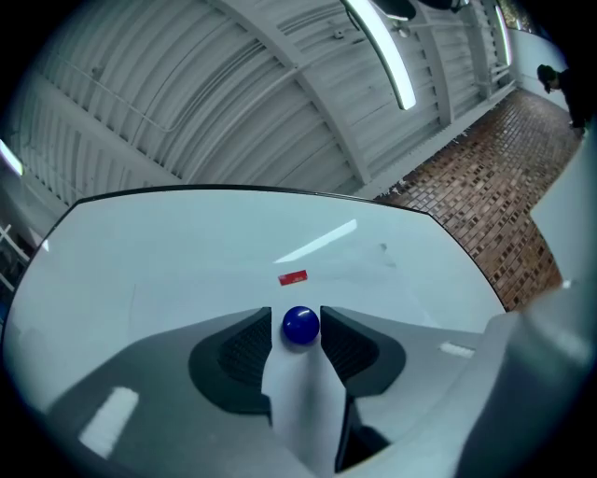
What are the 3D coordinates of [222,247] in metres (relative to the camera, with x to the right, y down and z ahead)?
(-0.082, 0.010, 0.142)

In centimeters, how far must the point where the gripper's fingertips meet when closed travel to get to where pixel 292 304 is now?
1.5

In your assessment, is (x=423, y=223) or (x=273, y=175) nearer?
(x=423, y=223)

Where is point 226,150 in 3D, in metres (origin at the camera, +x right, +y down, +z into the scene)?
(-0.657, -0.803, 1.084)

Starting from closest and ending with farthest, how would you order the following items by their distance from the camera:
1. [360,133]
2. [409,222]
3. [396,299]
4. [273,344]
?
[273,344] → [396,299] → [409,222] → [360,133]

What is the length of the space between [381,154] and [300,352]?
79.81 inches

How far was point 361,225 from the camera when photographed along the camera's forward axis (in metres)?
0.23

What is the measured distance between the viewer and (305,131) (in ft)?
3.72

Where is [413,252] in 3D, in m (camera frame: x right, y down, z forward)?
(0.213, 0.026, 0.217)

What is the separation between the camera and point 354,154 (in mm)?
1220

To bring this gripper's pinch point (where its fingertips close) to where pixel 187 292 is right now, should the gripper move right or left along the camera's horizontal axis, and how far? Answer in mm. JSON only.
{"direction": "left", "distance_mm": 104}

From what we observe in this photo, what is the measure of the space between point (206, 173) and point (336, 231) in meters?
1.49

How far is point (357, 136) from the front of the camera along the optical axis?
1.24m

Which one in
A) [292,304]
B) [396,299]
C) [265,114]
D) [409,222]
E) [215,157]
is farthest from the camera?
[215,157]

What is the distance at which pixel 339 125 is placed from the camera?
1.00 m

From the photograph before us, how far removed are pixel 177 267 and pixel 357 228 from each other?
0.25 m

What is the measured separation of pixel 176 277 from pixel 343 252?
18.6cm

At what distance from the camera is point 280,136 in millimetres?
1128

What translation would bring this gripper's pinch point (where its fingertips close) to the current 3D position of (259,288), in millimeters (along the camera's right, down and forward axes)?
(-42, -9, 10)

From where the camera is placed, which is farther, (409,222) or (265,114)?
(265,114)

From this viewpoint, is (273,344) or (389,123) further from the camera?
(389,123)

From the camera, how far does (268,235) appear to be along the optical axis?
16.9 centimetres

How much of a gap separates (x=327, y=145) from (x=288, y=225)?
57.53 inches

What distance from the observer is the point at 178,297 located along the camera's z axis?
94 mm

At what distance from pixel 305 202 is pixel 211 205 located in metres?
0.16

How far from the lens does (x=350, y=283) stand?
14.4 cm

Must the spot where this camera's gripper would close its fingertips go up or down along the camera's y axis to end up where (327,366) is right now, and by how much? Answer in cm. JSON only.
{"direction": "down", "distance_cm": 4.8}
